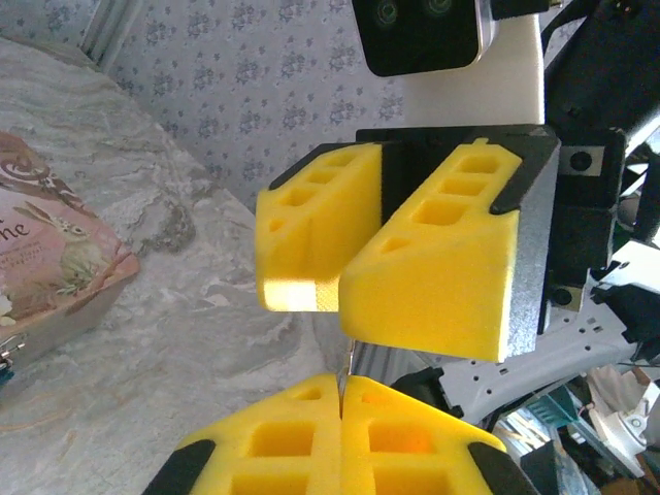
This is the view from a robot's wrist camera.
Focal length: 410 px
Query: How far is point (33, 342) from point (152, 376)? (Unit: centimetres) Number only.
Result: 12.2
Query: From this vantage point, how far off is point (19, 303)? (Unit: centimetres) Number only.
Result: 27.2
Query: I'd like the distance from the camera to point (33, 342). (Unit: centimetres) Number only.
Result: 29.4
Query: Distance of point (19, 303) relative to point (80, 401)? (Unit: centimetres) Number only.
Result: 11.2
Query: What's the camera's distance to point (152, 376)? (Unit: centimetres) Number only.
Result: 39.4
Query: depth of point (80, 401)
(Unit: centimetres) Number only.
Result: 33.7
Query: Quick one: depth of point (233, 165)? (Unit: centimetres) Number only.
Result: 77.9
